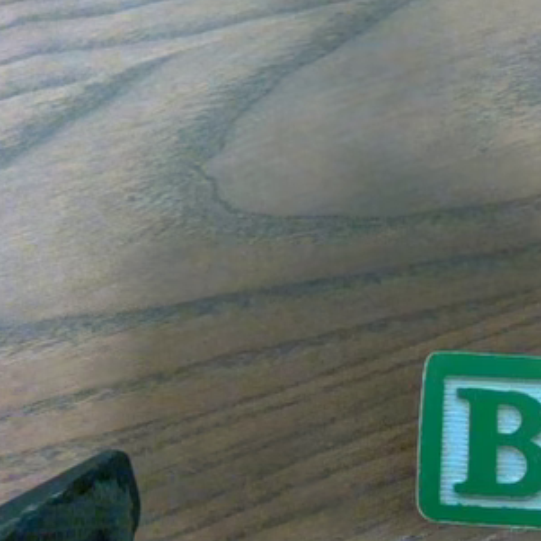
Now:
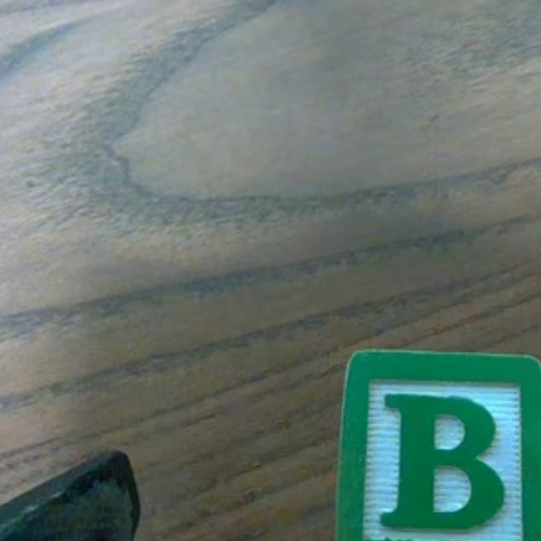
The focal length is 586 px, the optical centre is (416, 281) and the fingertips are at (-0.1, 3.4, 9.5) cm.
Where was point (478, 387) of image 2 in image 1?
[532, 383]
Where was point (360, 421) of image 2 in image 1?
[437, 409]
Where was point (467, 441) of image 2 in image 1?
[523, 427]
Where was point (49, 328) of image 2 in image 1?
[151, 324]
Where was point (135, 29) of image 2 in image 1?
[222, 63]
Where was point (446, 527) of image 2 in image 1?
[506, 495]
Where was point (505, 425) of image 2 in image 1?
out of view
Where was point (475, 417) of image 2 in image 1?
[530, 408]
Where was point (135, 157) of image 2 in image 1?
[223, 177]
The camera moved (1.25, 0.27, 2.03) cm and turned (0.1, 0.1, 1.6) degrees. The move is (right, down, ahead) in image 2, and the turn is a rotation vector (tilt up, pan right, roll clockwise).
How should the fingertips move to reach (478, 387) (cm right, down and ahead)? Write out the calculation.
In image 1: (532, 383)
Lens distortion: small
With the camera's turn undone = (532, 383) rotated by (-0.1, -0.1, -1.6) degrees = (534, 381)
Disparity in x = 534 - 478 = 56 px
Pixels from centre = 534 - 416 = 118 px
Depth = (focal length × move right - pixels from centre × move ahead) / disparity = (586 × 1.25 - 118 × 2.03) / 56 = (732.5 - 239.54) / 56 = 492.96 / 56 = 8.8 cm
Right of the camera = (x - centre x) × depth / focal length = (478 - 416) × 8.8 / 586 = 0.9 cm
Down from the camera = (y - centre y) × depth / focal length = (387 - 281) × 8.8 / 586 = 1.6 cm
From the fingertips = (right, down, depth) - fingertips = (0.9, 1.6, 8.8) - (-0.1, 3.4, 9.5) = (1.0, -1.8, -0.7) cm
Would closing now pinch that exact spot? no
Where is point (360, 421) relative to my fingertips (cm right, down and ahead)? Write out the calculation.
In image 1: (437, 409)
Lens distortion: small
With the camera's turn undone = (437, 409) rotated by (-0.1, -0.1, -1.6) degrees = (440, 409)
Disparity in x = 440 - 360 = 80 px
Pixels from centre = 440 - 416 = 24 px
Depth = (focal length × move right - pixels from centre × move ahead) / disparity = (586 × 1.25 - 24 × 2.03) / 80 = (732.5 - 48.72) / 80 = 683.78 / 80 = 8.5 cm
Right of the camera = (x - centre x) × depth / focal length = (360 - 416) × 8.5 / 586 = -0.8 cm
Down from the camera = (y - centre y) × depth / focal length = (421 - 281) × 8.5 / 586 = 2.0 cm
From the fingertips = (right, down, depth) - fingertips = (-0.8, 2.0, 8.5) - (-0.1, 3.4, 9.5) = (-0.7, -1.4, -1.0) cm
Would closing now pinch that exact spot? maybe
